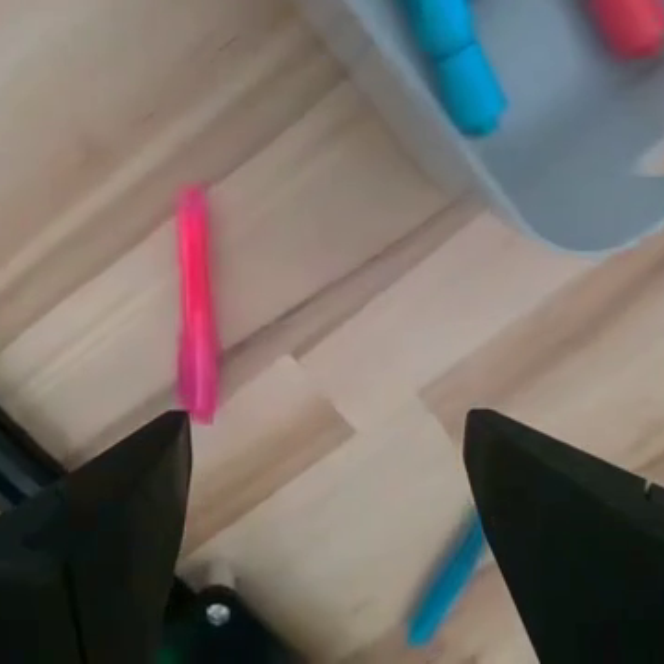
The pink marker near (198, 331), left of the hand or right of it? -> From the hand's current position, the pink marker near (198, 331) is to the left.
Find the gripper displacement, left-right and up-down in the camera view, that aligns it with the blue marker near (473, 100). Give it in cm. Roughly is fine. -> In its own frame, the gripper should go toward the blue marker near (473, 100) by 5 cm right and 6 cm up.
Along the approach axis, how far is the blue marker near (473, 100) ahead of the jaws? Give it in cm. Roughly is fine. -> Ignoring sideways offset, the blue marker near (473, 100) is ahead of the fingertips along the gripper's pointing direction by 11 cm.
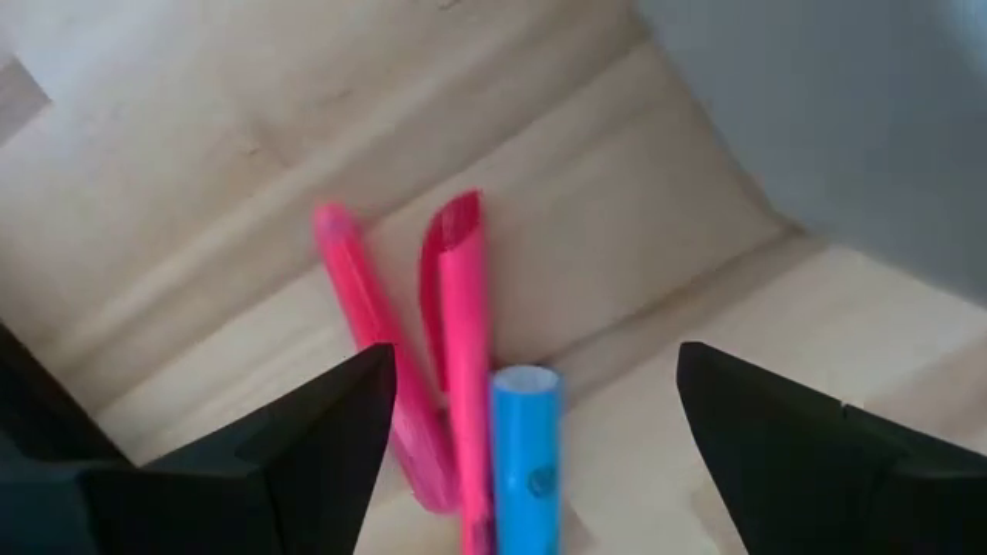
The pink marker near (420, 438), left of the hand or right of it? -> From the hand's current position, the pink marker near (420, 438) is to the left.
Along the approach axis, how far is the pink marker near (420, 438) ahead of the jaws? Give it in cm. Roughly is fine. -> Ignoring sideways offset, the pink marker near (420, 438) is ahead of the fingertips along the gripper's pointing direction by 2 cm.
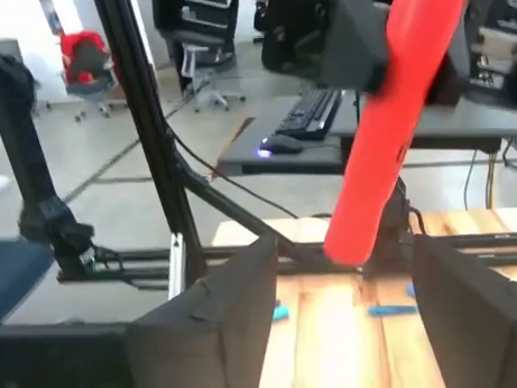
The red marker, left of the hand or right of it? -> From the hand's current position, the red marker is to the right.
